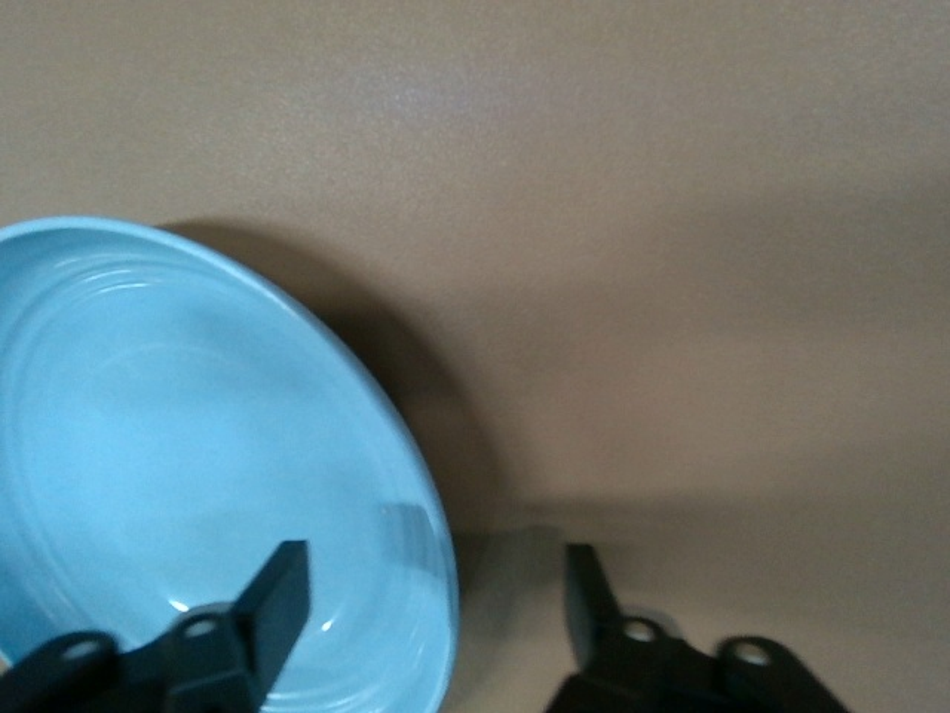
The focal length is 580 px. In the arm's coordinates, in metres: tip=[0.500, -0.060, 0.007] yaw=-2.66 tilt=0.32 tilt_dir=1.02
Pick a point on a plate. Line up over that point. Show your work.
Plate: pixel (177, 447)
Spot straight below the gripper: (440, 568)
Error right in the image ≈ -0.094 m
Error up in the image ≈ 0.023 m
Image right, in the arm's axes = (cos(yaw), sin(yaw)) = (cos(-2.66), sin(-2.66)) = (-0.886, -0.463)
Image up, in the arm's axes = (-sin(yaw), cos(yaw)) = (0.463, -0.886)
Move = error right × image right + error up × image up = -0.094 × (-0.886, -0.463) + 0.023 × (0.463, -0.886) = (0.094, 0.023) m
Goal = tip + move = (0.500, -0.060) + (0.094, 0.023) = (0.594, -0.037) m
Distance to move = √(0.094² + 0.023²) = 0.097 m
Lined up already (within 0.02 m)? 0.097 ≥ 0.02, so no
